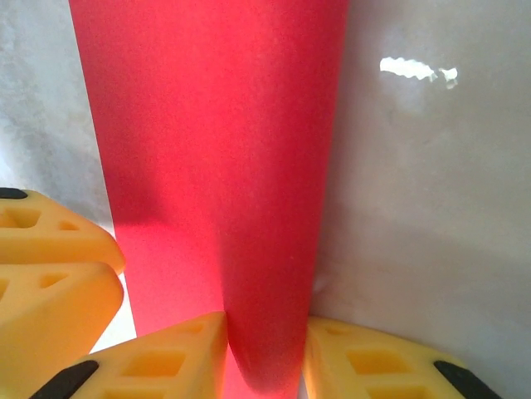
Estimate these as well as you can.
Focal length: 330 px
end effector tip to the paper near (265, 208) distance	0.044 m.
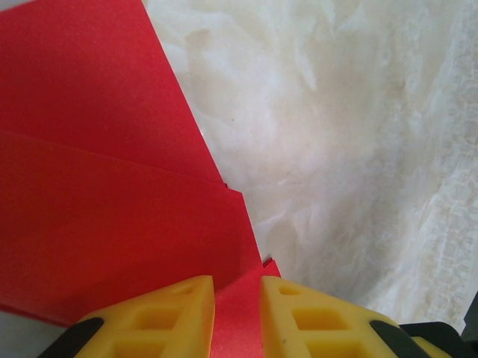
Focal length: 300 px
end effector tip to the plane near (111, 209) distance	0.047 m.
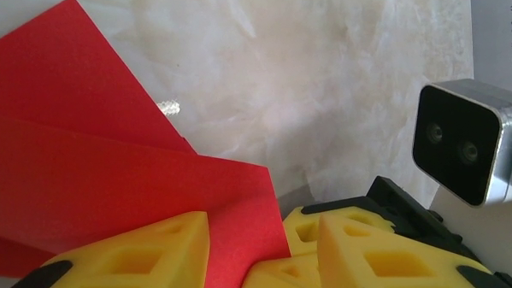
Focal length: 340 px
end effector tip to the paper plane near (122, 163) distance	0.042 m.
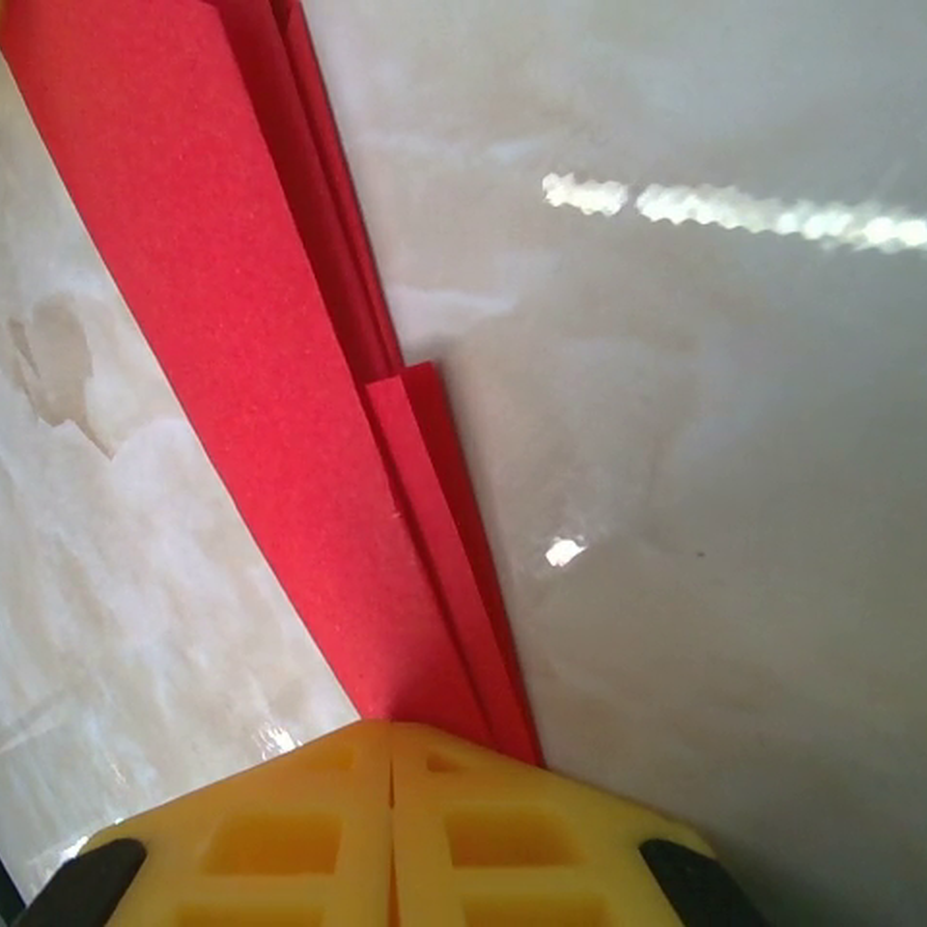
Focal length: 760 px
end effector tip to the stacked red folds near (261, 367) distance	0.050 m.
